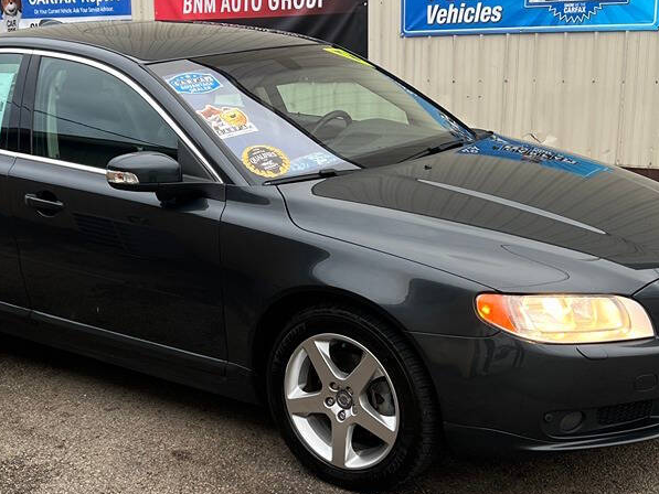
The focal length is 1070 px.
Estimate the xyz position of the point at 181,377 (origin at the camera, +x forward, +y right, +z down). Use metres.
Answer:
(4.28, -0.59, 0.53)

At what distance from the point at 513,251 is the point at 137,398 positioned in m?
2.06

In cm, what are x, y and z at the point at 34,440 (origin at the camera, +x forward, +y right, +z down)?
(434, -121, 79)

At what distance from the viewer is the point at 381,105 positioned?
4.99 m

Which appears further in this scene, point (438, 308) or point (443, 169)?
point (443, 169)

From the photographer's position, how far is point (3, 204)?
4.68 metres

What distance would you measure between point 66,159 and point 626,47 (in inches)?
225

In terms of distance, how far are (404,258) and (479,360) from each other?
426 mm

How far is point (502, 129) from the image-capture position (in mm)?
9557

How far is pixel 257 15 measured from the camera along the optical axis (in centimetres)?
1096

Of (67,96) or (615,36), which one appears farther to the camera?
(615,36)

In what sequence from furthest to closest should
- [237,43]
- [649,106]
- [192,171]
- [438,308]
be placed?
1. [649,106]
2. [237,43]
3. [192,171]
4. [438,308]

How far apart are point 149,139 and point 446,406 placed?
5.45ft

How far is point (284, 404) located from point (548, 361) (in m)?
1.05

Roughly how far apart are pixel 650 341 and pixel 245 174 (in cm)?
159

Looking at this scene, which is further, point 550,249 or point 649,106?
point 649,106

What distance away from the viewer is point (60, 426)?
4.49 m

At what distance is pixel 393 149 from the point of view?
15.0 ft

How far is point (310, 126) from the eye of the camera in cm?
448

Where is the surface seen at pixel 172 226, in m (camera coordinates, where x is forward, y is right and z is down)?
(4.12, -0.60, -0.08)

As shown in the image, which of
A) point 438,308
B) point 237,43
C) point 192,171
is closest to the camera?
point 438,308

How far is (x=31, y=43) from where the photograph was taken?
4.86 m

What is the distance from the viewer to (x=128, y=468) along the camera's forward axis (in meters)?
4.07
